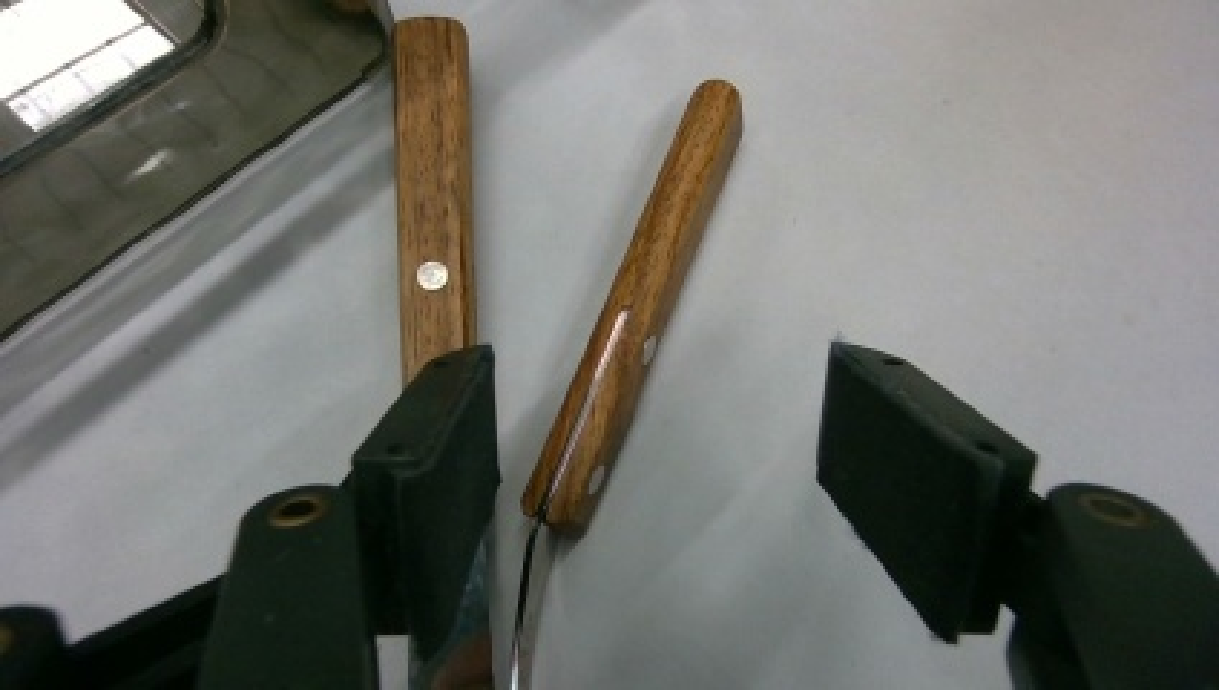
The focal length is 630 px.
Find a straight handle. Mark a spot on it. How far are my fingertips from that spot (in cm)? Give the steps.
Where the fingertips would meet: at (662, 386), depth ~ 11.4 cm
Straight handle: at (435, 188), depth ~ 12.6 cm
Ahead = object depth - fingertip depth = 12.6 - 11.4 = 1.2 cm
Right of the fingertips ~ -4.5 cm
Down from the fingertips ~ -3.9 cm
Total distance = sqrt(ahead**2 + right**2 + down**2) = sqrt(1.2**2 + (-4.5)**2 + (-3.9)**2) = 6.1 cm
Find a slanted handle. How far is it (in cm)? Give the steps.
Location: (642, 303)
Opposite edges: (610, 293), (668, 318)
Size in the image = sqrt((668 - 610)**2 + (318 - 293)**2) = 63 px
Physical size ~ 1.3 cm
Distance = focal length * physical size / size in the image = 630 * 1.3 / 63 = 13.0 cm
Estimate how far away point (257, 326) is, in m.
0.13
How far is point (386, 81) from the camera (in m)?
0.15
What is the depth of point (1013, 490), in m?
0.06
